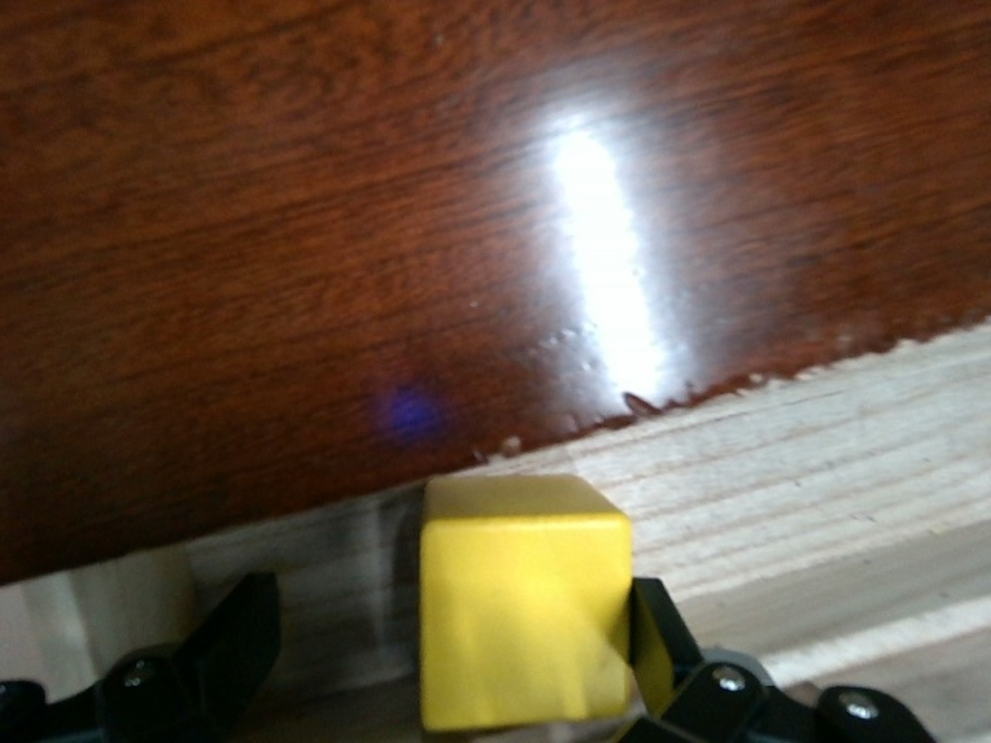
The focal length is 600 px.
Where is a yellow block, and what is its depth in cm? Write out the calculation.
Position in the image: (524, 556)
Endpoints: (420, 604), (627, 601)
Span in the image = sqrt((627 - 420)**2 + (604 - 601)**2) = 207 px
Physical span ~ 4.8 cm
Depth = focal length * physical span / span in the image = 600 * 4.8 / 207 = 13.9 cm
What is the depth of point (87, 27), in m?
0.095
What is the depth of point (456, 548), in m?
0.135
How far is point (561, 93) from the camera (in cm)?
10.0
